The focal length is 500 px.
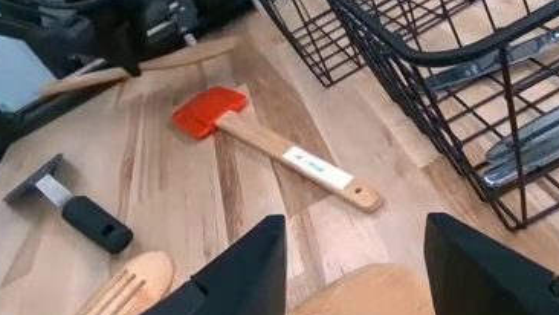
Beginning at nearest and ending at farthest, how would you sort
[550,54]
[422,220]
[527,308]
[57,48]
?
[527,308]
[422,220]
[550,54]
[57,48]

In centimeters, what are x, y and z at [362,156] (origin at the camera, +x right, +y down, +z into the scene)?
(5.9, -0.1, 34.1)

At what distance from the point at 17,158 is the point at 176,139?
0.32 meters

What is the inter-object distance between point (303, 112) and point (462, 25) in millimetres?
155

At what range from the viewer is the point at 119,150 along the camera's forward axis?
555mm

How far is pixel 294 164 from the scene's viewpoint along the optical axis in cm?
35.8

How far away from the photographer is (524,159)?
0.840ft

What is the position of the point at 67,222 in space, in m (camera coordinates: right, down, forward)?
(-0.185, 0.057, 0.451)

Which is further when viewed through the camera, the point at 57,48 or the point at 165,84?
the point at 165,84

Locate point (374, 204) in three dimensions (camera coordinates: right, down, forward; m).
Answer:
(0.058, 0.028, 0.296)

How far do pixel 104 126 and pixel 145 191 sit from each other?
224 mm

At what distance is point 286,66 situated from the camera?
0.51 meters

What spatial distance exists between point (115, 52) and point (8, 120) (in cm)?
32.1

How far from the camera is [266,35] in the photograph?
2.006 ft

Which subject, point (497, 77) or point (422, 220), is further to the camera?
point (497, 77)

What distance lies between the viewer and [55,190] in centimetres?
49.2

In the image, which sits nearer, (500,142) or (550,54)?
(500,142)

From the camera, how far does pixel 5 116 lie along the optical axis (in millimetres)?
765

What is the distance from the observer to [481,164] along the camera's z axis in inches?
10.93

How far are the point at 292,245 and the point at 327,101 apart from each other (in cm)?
15.4

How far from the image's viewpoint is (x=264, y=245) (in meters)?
0.09

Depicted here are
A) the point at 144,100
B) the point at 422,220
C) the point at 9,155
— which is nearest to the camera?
the point at 422,220
